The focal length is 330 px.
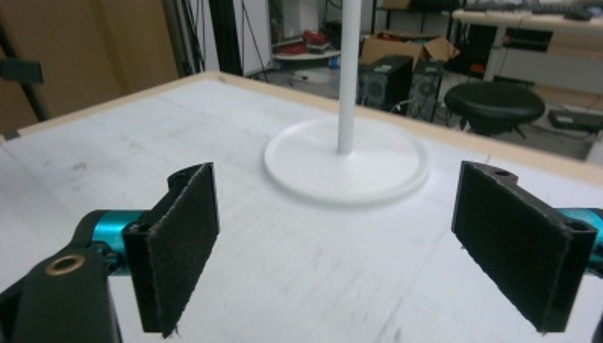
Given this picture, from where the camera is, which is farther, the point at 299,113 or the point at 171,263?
the point at 299,113

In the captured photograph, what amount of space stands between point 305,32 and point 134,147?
9.400ft

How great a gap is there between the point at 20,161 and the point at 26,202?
120mm

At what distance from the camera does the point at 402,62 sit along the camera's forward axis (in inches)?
70.44

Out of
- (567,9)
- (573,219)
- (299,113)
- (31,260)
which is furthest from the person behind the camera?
(567,9)

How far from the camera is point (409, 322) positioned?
0.777 ft

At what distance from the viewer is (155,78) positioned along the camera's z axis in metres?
1.95

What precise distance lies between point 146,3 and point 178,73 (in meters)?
0.42

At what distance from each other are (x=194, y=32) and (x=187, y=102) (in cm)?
90.1

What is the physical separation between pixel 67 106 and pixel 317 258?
1851 mm

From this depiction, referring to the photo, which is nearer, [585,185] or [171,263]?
[171,263]

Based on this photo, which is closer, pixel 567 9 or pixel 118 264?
pixel 118 264

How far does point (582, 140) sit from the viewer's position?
176.8cm

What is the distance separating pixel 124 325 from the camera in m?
0.24

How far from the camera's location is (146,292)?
0.07 meters

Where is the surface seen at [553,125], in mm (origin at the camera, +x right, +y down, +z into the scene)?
(1424, -261, 1843)

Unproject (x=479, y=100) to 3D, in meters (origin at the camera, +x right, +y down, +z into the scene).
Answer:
(0.602, -0.239, 1.108)

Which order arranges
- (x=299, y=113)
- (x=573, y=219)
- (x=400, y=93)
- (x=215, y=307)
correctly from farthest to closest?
(x=400, y=93) → (x=299, y=113) → (x=215, y=307) → (x=573, y=219)

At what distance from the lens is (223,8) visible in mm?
1425

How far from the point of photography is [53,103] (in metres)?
1.60

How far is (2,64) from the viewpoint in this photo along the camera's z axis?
336mm

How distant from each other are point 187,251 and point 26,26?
1.92 meters

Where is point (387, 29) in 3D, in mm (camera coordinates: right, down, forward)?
(828, -1373, 3169)
